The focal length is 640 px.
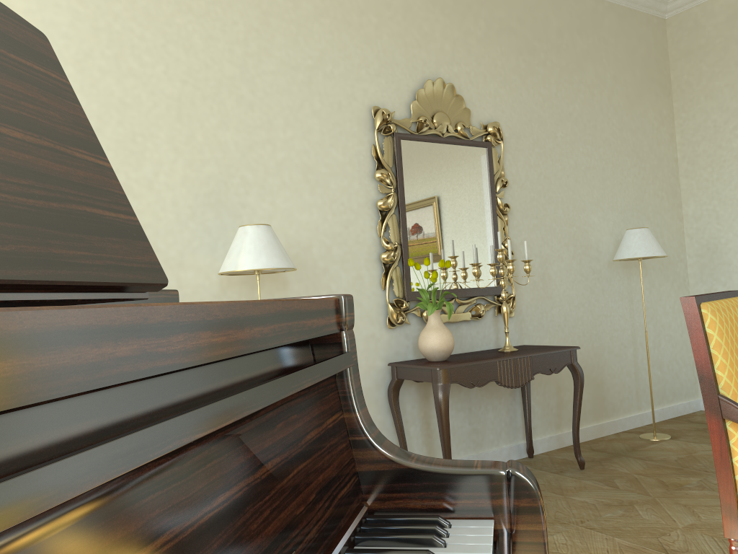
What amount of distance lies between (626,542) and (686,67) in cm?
441

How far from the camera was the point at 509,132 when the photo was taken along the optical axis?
4.57 metres

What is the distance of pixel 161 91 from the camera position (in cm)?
324

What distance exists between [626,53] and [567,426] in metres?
3.15

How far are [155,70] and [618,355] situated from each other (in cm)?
392

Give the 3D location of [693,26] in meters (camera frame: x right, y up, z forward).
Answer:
(2.81, 2.17, 5.53)

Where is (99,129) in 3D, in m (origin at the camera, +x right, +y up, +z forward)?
(-1.29, 0.71, 3.07)

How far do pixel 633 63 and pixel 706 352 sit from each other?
410cm

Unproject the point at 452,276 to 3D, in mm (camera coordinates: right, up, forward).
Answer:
(542, 2, 4129)

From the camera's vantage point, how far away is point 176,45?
330 centimetres

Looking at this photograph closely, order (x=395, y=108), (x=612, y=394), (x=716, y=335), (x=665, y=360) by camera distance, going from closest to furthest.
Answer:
(x=716, y=335) < (x=395, y=108) < (x=612, y=394) < (x=665, y=360)

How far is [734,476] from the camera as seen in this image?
2043mm

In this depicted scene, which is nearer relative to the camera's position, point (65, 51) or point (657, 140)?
point (65, 51)

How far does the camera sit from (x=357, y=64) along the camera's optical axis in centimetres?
390

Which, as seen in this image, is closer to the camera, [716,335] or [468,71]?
[716,335]

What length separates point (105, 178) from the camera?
1.79 feet

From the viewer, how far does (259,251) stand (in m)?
2.99

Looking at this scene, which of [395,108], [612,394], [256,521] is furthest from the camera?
[612,394]

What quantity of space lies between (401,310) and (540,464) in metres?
1.41

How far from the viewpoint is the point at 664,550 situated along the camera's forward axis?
2732 millimetres

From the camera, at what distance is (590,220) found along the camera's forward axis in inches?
196

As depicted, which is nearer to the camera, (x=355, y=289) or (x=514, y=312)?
(x=355, y=289)

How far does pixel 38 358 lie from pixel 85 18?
326 centimetres
